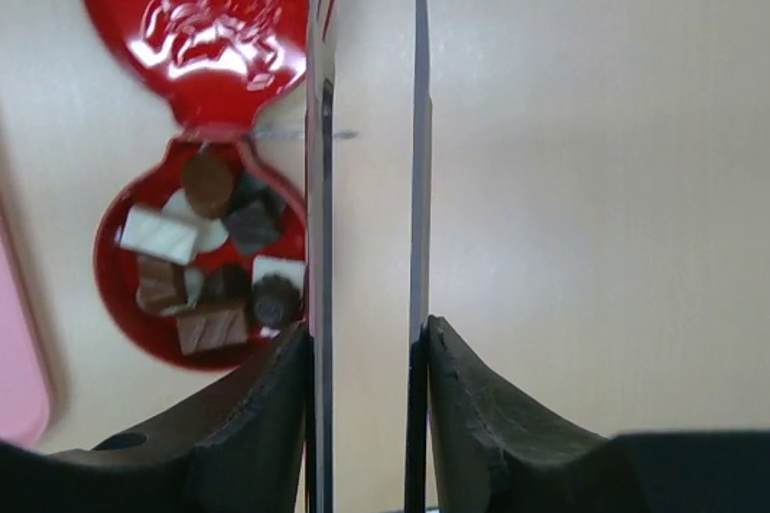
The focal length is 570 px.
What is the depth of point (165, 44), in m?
0.267
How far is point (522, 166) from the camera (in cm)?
32.1
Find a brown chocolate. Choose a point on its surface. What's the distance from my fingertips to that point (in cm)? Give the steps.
Where the fingertips would meet: pixel (368, 332), depth ≈ 14.9 cm
Brown chocolate: pixel (207, 181), depth ≈ 27.4 cm
Ahead = object depth - fingertip depth = 27.4 - 14.9 = 12.5 cm
Right of the fingertips ≈ -8.2 cm
Down from the fingertips ≈ -5.6 cm
Total distance = √(ahead² + right² + down²) = √(12.5² + (-8.2)² + (-5.6)²) = 16.0 cm
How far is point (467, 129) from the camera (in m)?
0.313
